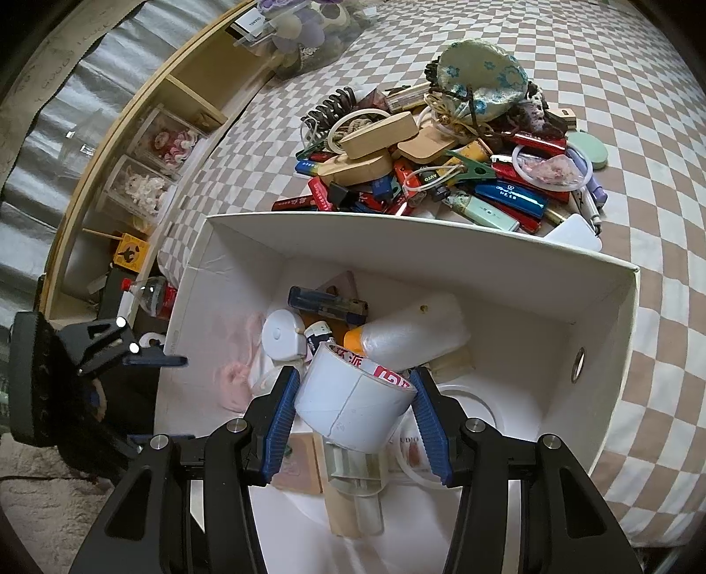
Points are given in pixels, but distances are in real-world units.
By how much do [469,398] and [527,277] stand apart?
0.106 meters

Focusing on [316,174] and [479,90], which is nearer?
[479,90]

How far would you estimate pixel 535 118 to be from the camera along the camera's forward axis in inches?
6.92

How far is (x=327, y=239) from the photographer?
184mm

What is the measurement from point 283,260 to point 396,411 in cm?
25.4

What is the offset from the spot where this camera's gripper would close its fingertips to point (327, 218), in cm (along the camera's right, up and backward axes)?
(-1.6, 8.1, -0.9)

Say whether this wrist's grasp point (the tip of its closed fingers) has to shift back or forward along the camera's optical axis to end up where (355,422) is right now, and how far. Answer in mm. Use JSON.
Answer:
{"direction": "back", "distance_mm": 43}

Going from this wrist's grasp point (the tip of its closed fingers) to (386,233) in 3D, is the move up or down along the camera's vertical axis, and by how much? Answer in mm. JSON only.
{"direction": "up", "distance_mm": 71}

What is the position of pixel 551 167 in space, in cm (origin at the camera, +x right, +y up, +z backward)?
(15.9, 11.1, -15.8)

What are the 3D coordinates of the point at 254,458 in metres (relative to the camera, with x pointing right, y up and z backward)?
(-0.030, -0.046, -0.068)

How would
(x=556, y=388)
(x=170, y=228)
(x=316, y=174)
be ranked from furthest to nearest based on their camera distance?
(x=170, y=228) > (x=316, y=174) > (x=556, y=388)

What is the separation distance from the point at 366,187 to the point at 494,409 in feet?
0.845

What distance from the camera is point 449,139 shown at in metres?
0.231

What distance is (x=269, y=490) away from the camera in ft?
0.807

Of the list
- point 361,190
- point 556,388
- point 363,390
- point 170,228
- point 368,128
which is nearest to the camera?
point 363,390

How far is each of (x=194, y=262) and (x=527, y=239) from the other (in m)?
0.260

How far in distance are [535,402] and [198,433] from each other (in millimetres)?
345

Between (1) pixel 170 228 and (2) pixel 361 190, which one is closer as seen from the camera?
(2) pixel 361 190

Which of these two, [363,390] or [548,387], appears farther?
[548,387]

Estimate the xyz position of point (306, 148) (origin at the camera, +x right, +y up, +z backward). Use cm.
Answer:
(-7.6, 24.2, -37.2)

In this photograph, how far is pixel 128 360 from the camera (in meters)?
0.161

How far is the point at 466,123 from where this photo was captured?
205mm

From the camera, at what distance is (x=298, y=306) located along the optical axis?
26.0cm

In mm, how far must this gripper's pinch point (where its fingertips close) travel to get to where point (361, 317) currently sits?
100

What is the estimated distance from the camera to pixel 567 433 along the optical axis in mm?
91

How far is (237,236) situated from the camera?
25.1 cm

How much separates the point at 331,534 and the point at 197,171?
0.799m
